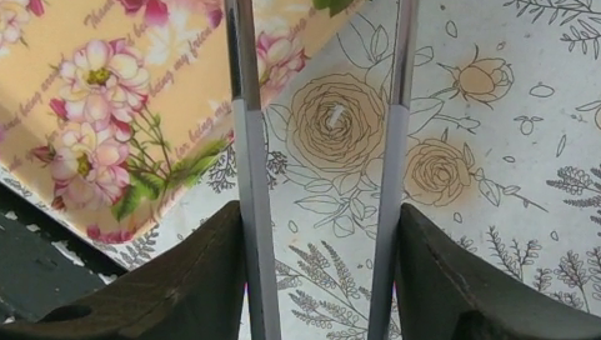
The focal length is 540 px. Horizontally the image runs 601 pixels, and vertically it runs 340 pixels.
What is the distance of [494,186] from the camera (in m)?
0.203

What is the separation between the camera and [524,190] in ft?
0.660

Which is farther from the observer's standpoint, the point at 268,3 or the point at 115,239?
the point at 115,239

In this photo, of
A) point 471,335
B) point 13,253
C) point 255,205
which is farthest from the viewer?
point 13,253

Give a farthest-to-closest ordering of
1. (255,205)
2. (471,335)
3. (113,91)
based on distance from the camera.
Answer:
1. (113,91)
2. (255,205)
3. (471,335)

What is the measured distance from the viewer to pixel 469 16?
0.186 meters

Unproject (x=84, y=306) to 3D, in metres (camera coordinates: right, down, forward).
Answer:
(-0.031, 0.020, 0.080)

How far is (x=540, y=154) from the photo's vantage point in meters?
0.196

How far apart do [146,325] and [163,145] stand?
0.157 m

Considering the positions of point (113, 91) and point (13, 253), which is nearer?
point (113, 91)

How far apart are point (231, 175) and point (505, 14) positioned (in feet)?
0.392

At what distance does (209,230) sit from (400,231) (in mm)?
44

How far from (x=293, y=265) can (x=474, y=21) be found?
11.9 centimetres

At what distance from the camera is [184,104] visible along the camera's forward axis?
210 mm

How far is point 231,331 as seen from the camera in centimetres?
11.8

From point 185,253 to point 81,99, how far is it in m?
0.137

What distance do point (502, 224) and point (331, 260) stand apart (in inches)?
2.73

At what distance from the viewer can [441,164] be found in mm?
204

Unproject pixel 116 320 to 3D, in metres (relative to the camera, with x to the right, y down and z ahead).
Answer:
(-0.024, 0.019, 0.071)

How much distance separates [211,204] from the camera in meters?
0.225

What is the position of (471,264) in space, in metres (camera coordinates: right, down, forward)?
(0.031, 0.017, 0.097)

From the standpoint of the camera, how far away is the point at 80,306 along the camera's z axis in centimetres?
8.0

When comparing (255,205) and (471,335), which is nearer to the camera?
(471,335)
